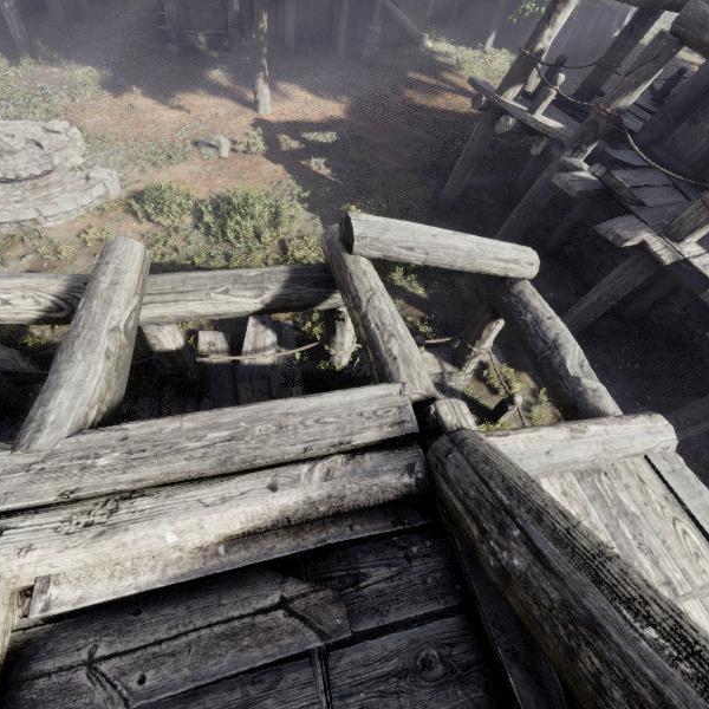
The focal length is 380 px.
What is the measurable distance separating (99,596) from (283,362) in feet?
15.0

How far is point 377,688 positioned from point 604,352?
7.67 meters

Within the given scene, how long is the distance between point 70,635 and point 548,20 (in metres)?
10.0

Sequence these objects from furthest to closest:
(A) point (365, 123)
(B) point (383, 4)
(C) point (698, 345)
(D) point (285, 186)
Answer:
(B) point (383, 4), (A) point (365, 123), (D) point (285, 186), (C) point (698, 345)

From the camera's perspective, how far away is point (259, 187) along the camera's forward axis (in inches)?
385

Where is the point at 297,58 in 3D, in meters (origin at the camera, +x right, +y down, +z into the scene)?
(-2.43, -12.57, 15.84)

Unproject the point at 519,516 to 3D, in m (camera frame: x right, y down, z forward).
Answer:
(0.70, 0.69, 1.63)

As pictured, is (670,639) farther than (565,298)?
No

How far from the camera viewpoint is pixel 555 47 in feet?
64.3

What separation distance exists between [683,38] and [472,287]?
4.57m

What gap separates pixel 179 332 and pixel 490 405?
16.5 feet

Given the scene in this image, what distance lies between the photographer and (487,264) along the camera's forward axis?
4251 millimetres

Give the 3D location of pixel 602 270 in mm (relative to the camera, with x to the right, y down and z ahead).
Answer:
(5609, -1927, 8598)

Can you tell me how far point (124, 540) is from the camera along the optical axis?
1.78m

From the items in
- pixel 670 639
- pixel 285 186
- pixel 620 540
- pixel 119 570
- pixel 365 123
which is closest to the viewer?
pixel 670 639

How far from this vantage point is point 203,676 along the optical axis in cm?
165

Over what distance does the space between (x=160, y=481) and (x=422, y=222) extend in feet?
29.5

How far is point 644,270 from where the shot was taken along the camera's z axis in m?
6.03

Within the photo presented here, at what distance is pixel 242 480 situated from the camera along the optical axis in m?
2.03

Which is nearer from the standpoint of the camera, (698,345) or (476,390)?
(476,390)

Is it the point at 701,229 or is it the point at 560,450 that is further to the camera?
the point at 701,229

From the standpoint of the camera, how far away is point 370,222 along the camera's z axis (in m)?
3.58

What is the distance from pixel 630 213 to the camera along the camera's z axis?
19.4 ft
